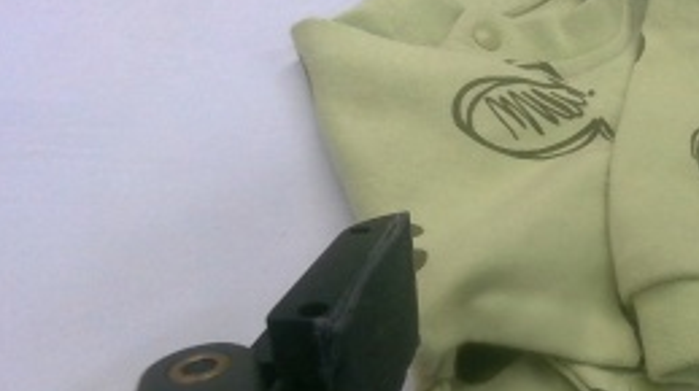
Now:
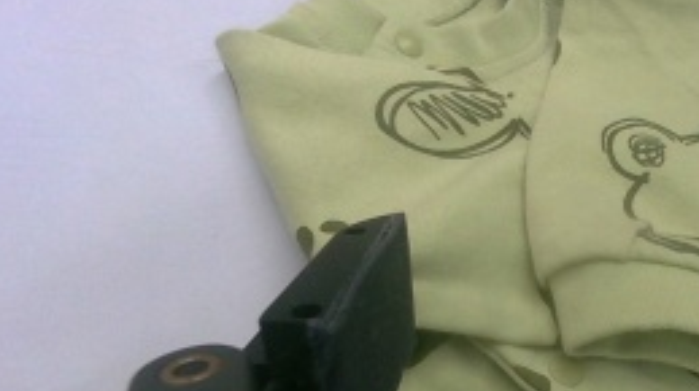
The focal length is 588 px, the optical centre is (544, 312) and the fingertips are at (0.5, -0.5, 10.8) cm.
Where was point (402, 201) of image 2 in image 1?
[479, 204]
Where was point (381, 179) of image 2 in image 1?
[457, 179]
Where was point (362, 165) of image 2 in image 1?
[438, 164]
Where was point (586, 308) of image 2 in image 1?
[675, 330]
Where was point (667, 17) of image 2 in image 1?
out of view
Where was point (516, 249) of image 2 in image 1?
[598, 262]
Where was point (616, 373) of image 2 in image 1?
out of view
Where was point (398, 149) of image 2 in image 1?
[474, 148]
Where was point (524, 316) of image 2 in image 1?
[605, 335]
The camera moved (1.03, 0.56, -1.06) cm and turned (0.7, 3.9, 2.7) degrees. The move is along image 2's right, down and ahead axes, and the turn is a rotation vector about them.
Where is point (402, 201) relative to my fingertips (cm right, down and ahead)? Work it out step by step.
Same point in image 1: (479, 204)
Lens distortion: small
With the camera's turn undone = (479, 204) rotated by (-0.7, -3.9, -2.7) degrees = (433, 214)
Disparity in x = 433 - 402 = 31 px
Pixels from centre = 433 - 544 = -111 px
Depth = (focal length * move right - pixels from centre * move ahead) / disparity = (588 * 1.03 - (-111) * (-1.06)) / 31 = (605.64 - 117.66) / 31 = 487.98 / 31 = 15.7 cm
Right of the camera = (x - centre x) * depth / focal length = (402 - 544) * 15.7 / 588 = -3.8 cm
Down from the camera = (y - centre y) * depth / focal length = (201 - 312) * 15.7 / 588 = -3.0 cm
From the fingertips = (right, down, depth) - fingertips = (-3.8, -3.0, 15.7) - (0.5, -0.5, 10.8) = (-4.3, -2.5, 4.9) cm
Would the fingertips close on that exact spot? no
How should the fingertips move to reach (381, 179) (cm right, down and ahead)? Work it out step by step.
Same point in image 1: (457, 179)
Lens distortion: small
With the camera's turn undone = (457, 179) rotated by (-0.7, -3.9, -2.7) degrees = (410, 190)
Disparity in x = 410 - 381 = 29 px
Pixels from centre = 410 - 544 = -134 px
Depth = (focal length * move right - pixels from centre * move ahead) / disparity = (588 * 1.03 - (-134) * (-1.06)) / 29 = (605.64 - 142.04) / 29 = 463.6 / 29 = 16.0 cm
Right of the camera = (x - centre x) * depth / focal length = (381 - 544) * 16.0 / 588 = -4.4 cm
Down from the camera = (y - centre y) * depth / focal length = (179 - 312) * 16.0 / 588 = -3.6 cm
From the fingertips = (right, down, depth) - fingertips = (-4.4, -3.6, 16.0) - (0.5, -0.5, 10.8) = (-4.9, -3.1, 5.2) cm
Would the fingertips close on that exact spot? no
